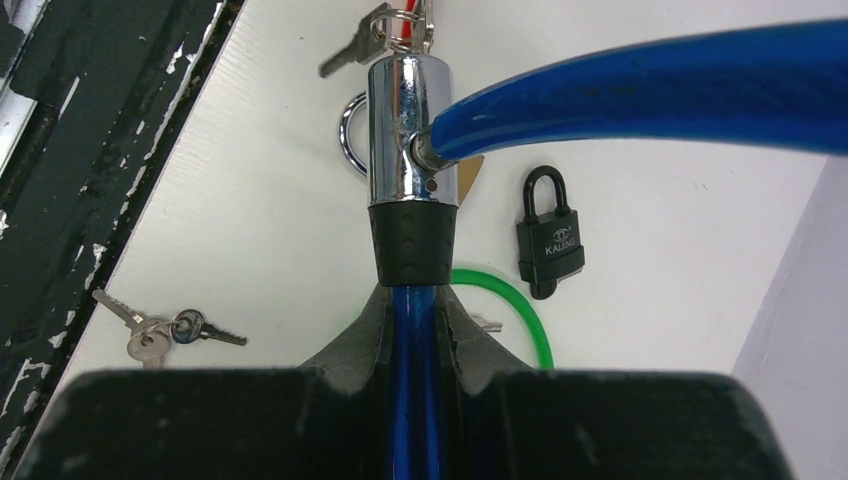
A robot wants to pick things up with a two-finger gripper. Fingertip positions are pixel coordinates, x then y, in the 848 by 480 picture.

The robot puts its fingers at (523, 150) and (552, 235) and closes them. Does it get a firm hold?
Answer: No

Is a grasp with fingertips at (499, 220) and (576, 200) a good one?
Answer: Yes

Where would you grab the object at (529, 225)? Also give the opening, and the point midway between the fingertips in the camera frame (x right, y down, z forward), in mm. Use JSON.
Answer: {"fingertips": [[498, 250], [575, 195]], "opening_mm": 89, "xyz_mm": [94, -16, 350]}

